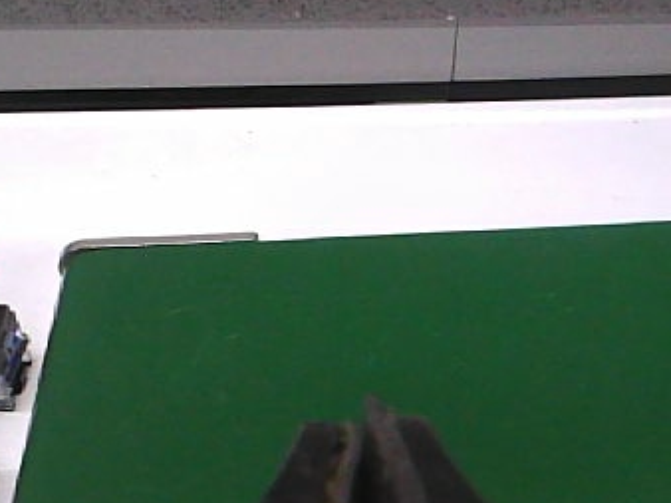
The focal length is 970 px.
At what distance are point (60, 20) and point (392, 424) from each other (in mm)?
486

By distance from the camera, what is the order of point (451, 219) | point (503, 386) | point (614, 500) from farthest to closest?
point (451, 219), point (503, 386), point (614, 500)

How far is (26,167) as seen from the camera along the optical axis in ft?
1.773

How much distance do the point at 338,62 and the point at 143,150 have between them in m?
0.122

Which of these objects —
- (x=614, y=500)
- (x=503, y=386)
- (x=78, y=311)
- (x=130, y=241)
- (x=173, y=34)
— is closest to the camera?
(x=614, y=500)

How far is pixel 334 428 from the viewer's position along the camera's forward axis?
105mm

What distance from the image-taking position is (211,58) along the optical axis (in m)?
0.563

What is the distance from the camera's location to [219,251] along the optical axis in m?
0.392

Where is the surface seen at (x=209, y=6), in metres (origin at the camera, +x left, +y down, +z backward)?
(0.068, -0.133, -0.533)

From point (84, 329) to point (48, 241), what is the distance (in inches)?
5.80

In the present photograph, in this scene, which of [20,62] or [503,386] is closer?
[503,386]

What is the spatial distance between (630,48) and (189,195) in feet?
0.875

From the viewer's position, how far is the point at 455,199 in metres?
0.517

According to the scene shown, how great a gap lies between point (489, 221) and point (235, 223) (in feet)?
0.434

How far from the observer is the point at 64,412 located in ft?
1.108

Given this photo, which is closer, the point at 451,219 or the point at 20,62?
the point at 451,219

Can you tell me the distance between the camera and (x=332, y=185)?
52.7 centimetres

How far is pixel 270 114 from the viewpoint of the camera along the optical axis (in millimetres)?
574

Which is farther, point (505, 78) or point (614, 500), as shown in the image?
point (505, 78)

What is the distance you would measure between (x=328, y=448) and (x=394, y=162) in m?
0.448

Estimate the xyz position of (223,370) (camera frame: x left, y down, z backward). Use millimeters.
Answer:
(40, 43, -349)

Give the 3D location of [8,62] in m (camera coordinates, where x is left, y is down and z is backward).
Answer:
(0.186, -0.108, -0.564)

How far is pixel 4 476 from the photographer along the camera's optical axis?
402 millimetres
